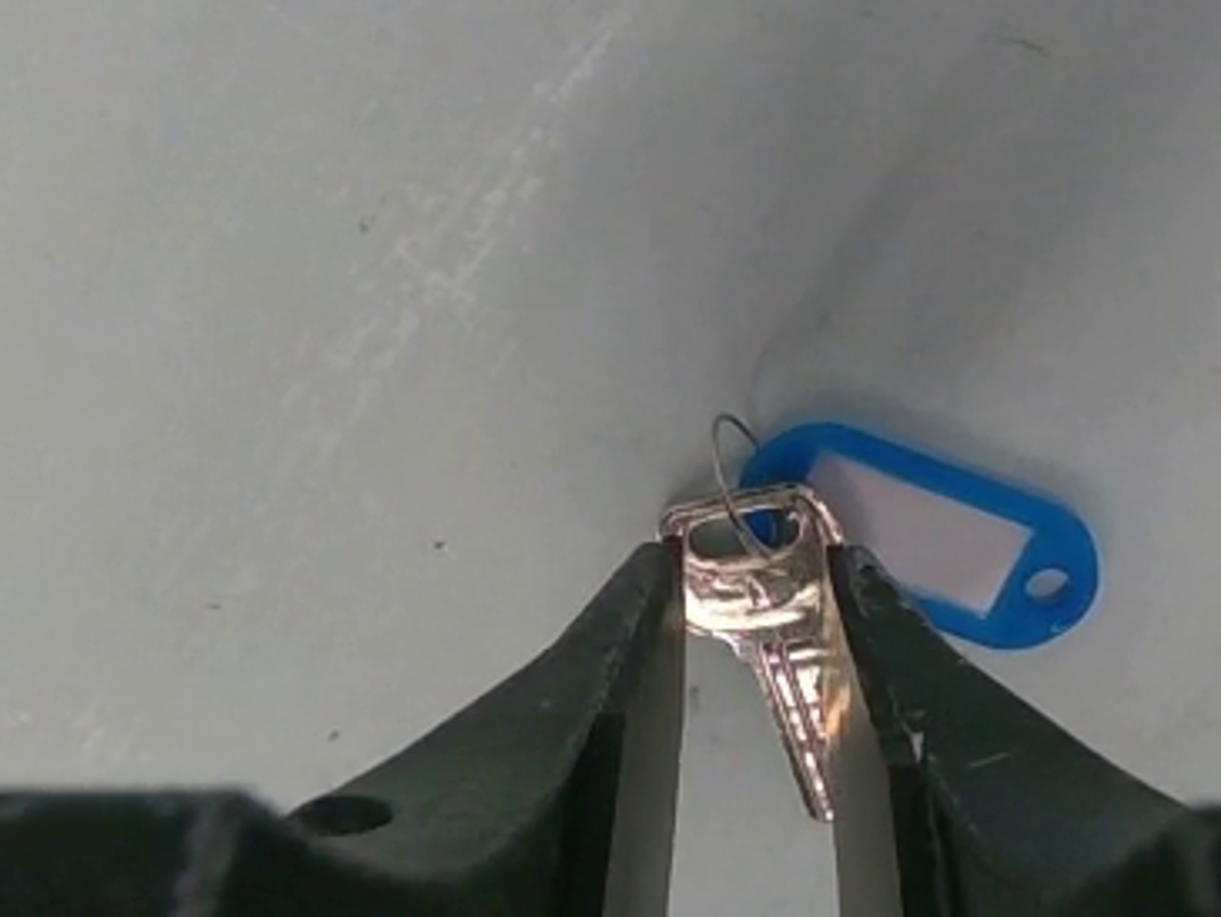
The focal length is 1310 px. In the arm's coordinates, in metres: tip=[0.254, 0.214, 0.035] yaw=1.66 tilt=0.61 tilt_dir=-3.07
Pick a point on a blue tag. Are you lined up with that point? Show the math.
Blue tag: pixel (955, 533)
Spot straight below the gripper: (751, 506)
Gap right in the picture ≈ 0.028 m
Gap up in the picture ≈ -0.005 m
Picture right, in the arm's axes = (cos(yaw), sin(yaw)) = (cos(1.66), sin(1.66)) = (-0.089, 0.996)
Picture up, in the arm's axes = (-sin(yaw), cos(yaw)) = (-0.996, -0.089)
Move = gap right * picture right + gap up * picture up = 0.028 * (-0.089, 0.996) + (-0.005) * (-0.996, -0.089) = (0.002, 0.028) m
New position = tip + move = (0.254, 0.214) + (0.002, 0.028) = (0.256, 0.242) m
Distance to move = sqrt(0.002^2 + 0.028^2) = 0.028 m
Lined up (within 0.02 m)? 0.028 >= 0.02, so no
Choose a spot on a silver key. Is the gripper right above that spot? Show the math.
Silver key: pixel (777, 627)
Spot straight below the gripper: (751, 506)
Gap right in the picture ≈ 0.003 m
Gap up in the picture ≈ -0.017 m
Picture right, in the arm's axes = (cos(yaw), sin(yaw)) = (cos(1.66), sin(1.66)) = (-0.089, 0.996)
Picture up, in the arm's axes = (-sin(yaw), cos(yaw)) = (-0.996, -0.089)
Move = gap right * picture right + gap up * picture up = 0.003 * (-0.089, 0.996) + (-0.017) * (-0.996, -0.089) = (0.017, 0.005) m
New position = tip + move = (0.254, 0.214) + (0.017, 0.005) = (0.271, 0.219) m
Distance to move = sqrt(0.017^2 + 0.005^2) = 0.018 m
Lined up (within 0.02 m)? 0.018 < 0.02, so yes
